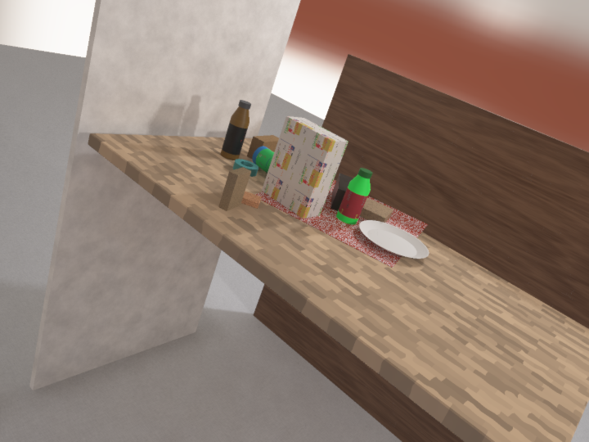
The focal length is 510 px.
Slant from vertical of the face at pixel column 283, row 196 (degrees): 0°
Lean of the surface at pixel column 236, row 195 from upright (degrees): 1°
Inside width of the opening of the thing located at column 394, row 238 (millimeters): 161 millimetres
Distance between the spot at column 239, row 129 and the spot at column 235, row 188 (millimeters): 319 millimetres
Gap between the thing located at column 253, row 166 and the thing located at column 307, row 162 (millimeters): 75 millimetres
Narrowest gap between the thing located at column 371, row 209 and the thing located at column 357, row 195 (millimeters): 34 millimetres
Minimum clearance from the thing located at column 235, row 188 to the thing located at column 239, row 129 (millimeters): 265 millimetres
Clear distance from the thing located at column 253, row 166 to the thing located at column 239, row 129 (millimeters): 35 millimetres
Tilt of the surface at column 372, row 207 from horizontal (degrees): 1°
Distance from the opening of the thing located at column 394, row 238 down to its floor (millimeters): 10 millimetres
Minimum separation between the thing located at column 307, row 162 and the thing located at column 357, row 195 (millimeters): 50 millimetres
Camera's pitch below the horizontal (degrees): 22°
